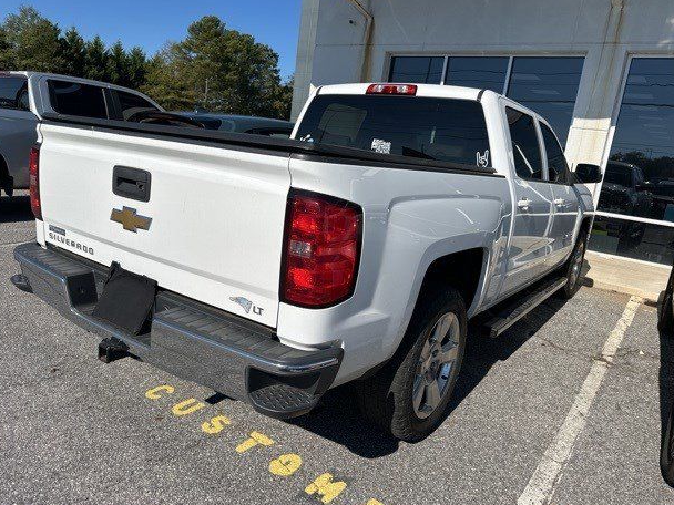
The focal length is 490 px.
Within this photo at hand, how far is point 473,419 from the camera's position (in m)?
3.02

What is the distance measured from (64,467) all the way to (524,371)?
3.11 meters

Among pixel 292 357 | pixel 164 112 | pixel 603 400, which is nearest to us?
pixel 292 357

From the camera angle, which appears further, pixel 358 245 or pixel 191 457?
pixel 191 457

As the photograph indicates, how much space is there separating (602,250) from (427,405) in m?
7.21

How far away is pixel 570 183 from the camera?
4.69 m

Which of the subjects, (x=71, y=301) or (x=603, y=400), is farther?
(x=603, y=400)

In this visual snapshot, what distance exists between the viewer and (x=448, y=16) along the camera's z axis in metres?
9.34

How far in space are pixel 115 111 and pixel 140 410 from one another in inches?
228

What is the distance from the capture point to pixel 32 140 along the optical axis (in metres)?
6.76

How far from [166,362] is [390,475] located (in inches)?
47.9

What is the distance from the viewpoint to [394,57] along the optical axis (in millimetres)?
10295

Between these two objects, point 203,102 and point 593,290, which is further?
point 203,102

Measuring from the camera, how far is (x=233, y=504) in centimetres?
213

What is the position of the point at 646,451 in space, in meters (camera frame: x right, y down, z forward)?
(1.80, 1.16, 2.85)

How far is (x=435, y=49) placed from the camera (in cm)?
962

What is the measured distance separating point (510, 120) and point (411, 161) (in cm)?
152

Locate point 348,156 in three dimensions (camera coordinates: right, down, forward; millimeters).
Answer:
(46, -375, 1926)

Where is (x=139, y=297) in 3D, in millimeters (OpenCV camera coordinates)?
(-958, 217, 2386)

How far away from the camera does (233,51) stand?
211ft

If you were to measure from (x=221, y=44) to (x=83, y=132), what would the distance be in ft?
223

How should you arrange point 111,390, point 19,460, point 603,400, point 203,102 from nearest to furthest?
point 19,460, point 111,390, point 603,400, point 203,102

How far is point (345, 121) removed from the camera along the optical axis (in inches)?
147
